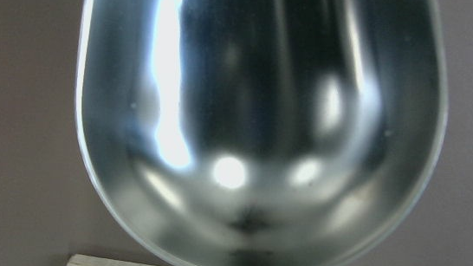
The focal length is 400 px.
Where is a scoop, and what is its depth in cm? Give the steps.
Location: (261, 121)
Endpoints: (97, 190), (422, 190)
Size in pixels = 422 − 97 = 325 px
Physical size ≈ 8.5 cm
Distance from the camera = focal length × physical size ÷ size in pixels = 400 × 8.5 ÷ 325 = 10.5 cm
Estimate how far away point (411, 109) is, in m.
0.107
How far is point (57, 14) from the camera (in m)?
0.312
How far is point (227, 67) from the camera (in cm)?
11.5
